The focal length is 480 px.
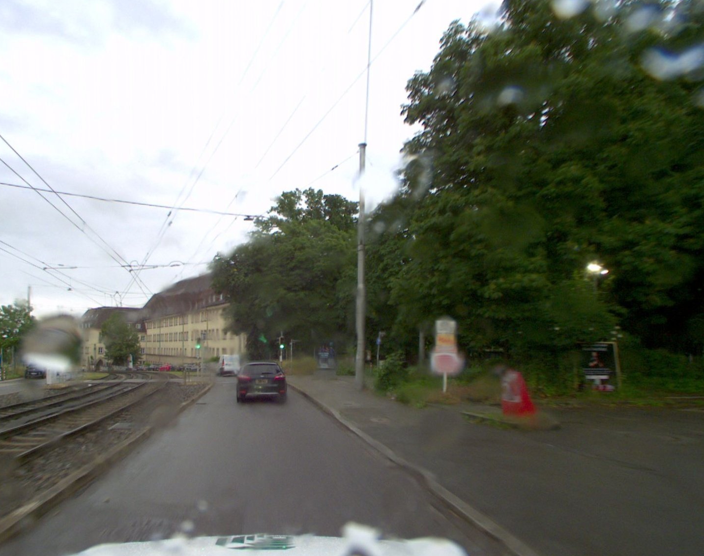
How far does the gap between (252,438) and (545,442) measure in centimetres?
501

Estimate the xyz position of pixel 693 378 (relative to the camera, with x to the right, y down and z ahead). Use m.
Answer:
(10.19, 3.23, 17.05)

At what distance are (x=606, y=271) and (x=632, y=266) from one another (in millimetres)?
949

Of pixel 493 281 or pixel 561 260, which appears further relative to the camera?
pixel 561 260

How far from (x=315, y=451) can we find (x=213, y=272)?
51.7 metres

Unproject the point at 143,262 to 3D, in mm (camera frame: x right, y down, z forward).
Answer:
(-8551, -717, 18492)

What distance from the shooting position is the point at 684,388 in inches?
645

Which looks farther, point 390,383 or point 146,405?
point 390,383

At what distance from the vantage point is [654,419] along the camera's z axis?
11.2m

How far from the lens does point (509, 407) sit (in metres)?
10.4

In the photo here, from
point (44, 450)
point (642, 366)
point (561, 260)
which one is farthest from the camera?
point (642, 366)

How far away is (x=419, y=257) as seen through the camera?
740 inches

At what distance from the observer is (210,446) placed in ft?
24.5

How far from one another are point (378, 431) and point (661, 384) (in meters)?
11.6

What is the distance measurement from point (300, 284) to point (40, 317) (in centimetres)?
2903

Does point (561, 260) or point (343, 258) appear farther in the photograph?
point (343, 258)

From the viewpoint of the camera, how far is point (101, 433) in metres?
8.45

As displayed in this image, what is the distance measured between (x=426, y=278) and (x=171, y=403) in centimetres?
925

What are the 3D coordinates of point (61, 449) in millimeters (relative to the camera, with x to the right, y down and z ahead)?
(-4894, 2785, 6933)

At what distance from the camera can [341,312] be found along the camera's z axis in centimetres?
5036

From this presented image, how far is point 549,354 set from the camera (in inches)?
594

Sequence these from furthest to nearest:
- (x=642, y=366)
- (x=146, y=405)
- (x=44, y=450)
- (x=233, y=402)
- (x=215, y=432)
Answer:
(x=642, y=366), (x=233, y=402), (x=146, y=405), (x=215, y=432), (x=44, y=450)

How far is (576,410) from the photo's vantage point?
12.5 meters
